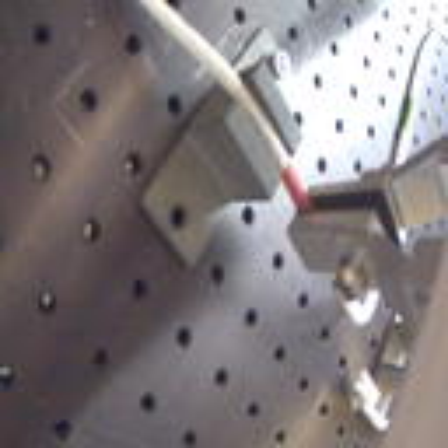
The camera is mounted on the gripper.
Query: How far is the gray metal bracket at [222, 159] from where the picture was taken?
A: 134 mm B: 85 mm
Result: A
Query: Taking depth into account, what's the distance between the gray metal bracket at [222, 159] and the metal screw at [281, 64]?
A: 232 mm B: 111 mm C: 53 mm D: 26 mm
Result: C
